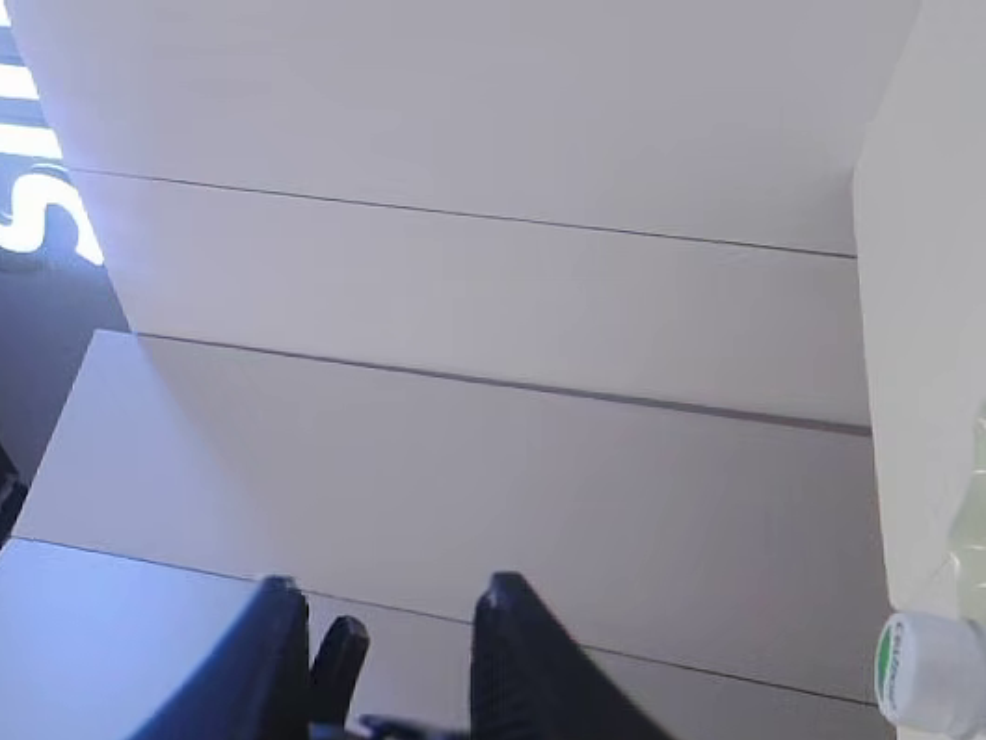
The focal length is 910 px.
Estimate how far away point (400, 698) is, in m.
1.30
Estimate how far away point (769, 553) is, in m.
1.36
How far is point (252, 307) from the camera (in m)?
1.59
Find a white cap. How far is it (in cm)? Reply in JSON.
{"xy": [931, 660], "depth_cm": 25.2}
